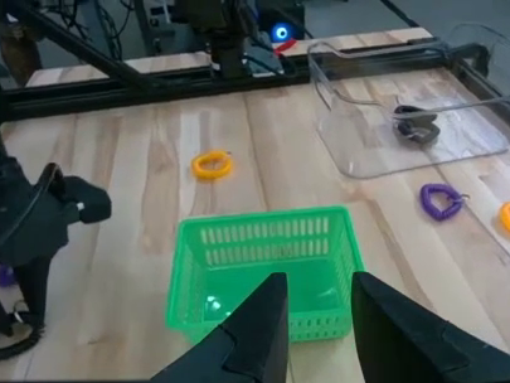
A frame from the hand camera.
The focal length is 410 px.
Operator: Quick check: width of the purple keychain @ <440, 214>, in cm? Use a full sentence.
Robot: Side to side, the width of the purple keychain @ <440, 214> is about 5 centimetres.
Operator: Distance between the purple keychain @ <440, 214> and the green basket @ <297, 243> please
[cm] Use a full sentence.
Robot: As the crow flies, the purple keychain @ <440, 214> to the green basket @ <297, 243> is 16 centimetres.
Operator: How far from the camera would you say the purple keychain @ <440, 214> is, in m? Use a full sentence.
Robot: The estimated depth of the purple keychain @ <440, 214> from the camera is 0.44 metres.
